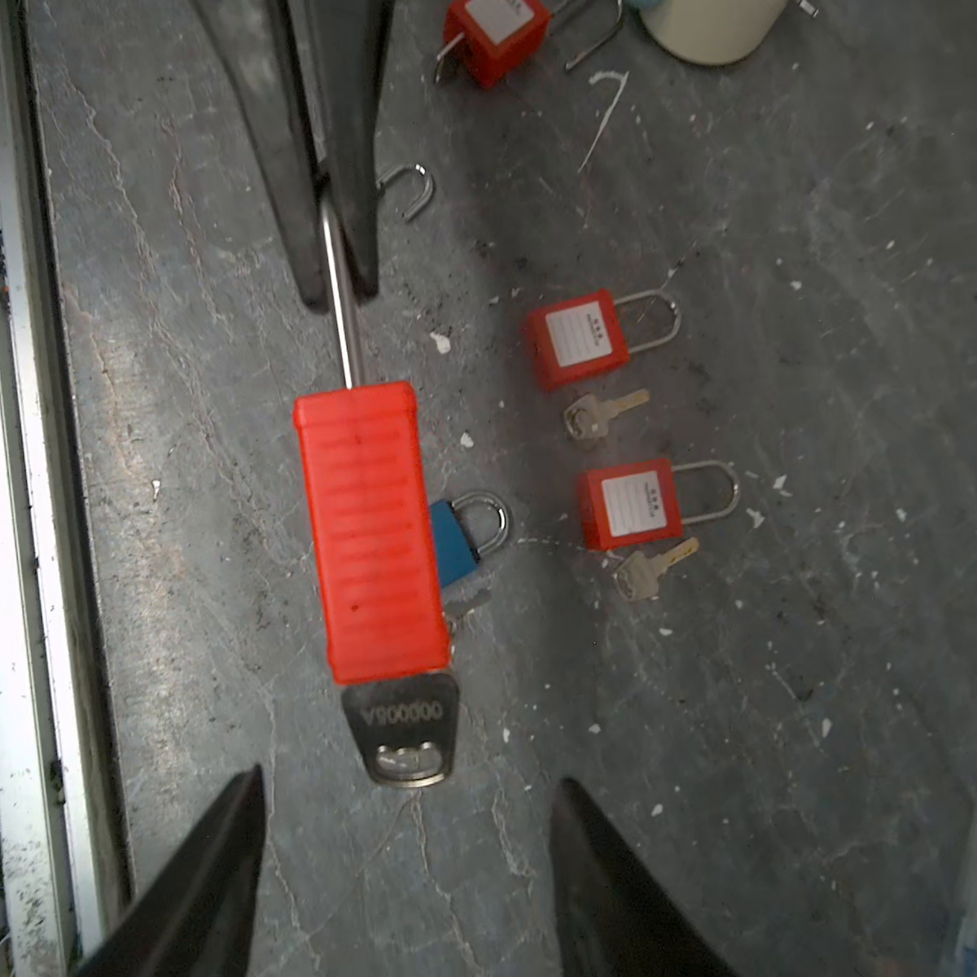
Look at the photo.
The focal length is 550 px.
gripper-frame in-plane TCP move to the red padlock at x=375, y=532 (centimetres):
0.4 to the left and 4.0 up
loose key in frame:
Yes.
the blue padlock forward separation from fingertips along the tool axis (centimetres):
17.3
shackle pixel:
x=343, y=313
